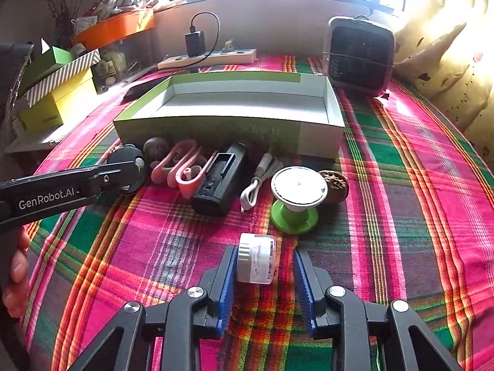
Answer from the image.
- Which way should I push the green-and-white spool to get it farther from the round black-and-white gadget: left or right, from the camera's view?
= right
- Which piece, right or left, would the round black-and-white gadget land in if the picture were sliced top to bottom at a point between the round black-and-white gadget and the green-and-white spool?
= left
